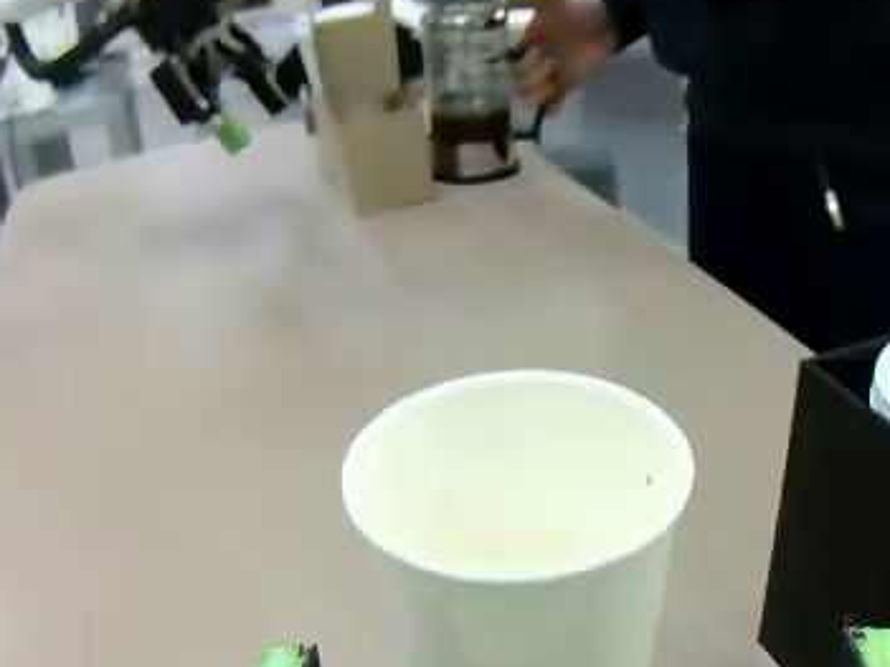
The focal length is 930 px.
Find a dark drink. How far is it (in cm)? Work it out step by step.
Position in the image: (472, 138)
Opposite edges: (471, 117), (476, 181)
Span in pixels = sqrt((476 - 471)^2 + (181 - 117)^2) = 64 px
Actual span ≈ 6.5 cm
Depth = focal length * actual span / span in pixels = 930 * 6.5 / 64 = 94.5 cm
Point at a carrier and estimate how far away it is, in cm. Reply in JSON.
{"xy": [368, 107], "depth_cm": 89.5}
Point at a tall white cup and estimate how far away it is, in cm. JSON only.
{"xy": [518, 612], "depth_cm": 20.4}
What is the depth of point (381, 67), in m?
0.88
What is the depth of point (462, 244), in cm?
77.6
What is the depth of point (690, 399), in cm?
56.0
